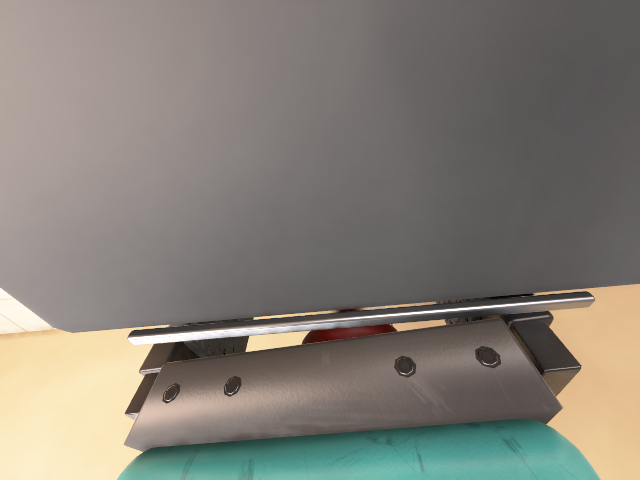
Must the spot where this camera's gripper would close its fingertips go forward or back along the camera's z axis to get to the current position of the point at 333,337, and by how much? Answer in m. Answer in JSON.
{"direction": "back", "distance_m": 0.058}

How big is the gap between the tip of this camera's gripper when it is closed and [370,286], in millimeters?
76

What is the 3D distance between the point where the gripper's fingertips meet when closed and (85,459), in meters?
1.42

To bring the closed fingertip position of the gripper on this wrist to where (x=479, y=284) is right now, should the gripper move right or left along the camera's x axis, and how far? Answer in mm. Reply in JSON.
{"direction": "right", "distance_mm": 32}

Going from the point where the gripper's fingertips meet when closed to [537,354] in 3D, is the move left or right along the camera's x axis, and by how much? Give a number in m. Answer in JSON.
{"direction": "right", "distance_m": 0.047}

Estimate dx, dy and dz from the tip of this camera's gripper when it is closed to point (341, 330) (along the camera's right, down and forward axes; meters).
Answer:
(0.002, 0.018, -0.058)

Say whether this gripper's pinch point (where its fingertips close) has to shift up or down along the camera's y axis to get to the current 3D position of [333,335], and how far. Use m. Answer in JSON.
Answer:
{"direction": "down", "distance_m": 0.019}

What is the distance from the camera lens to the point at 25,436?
0.98 metres

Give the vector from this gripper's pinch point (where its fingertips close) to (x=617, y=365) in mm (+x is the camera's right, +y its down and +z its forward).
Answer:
(1184, 492, 836)

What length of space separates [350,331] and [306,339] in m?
0.02

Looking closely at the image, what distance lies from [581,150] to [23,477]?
164.3 cm

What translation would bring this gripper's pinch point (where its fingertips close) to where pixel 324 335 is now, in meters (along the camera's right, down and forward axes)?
(-0.003, 0.020, -0.057)

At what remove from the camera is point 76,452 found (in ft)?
3.02

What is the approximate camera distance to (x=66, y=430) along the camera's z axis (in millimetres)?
981

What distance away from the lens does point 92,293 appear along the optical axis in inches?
2.13

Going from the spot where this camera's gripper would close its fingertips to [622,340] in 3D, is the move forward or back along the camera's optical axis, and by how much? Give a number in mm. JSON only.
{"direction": "forward", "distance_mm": 909}

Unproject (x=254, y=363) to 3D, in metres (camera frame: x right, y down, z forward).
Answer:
(-0.018, 0.033, 0.065)

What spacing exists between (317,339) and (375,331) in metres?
0.02

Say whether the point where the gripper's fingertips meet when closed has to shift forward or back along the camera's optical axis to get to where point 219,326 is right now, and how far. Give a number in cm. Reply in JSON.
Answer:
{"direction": "back", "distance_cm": 6.7}

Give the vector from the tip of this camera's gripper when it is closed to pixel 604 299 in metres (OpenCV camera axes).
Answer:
(1.406, 0.286, 1.070)
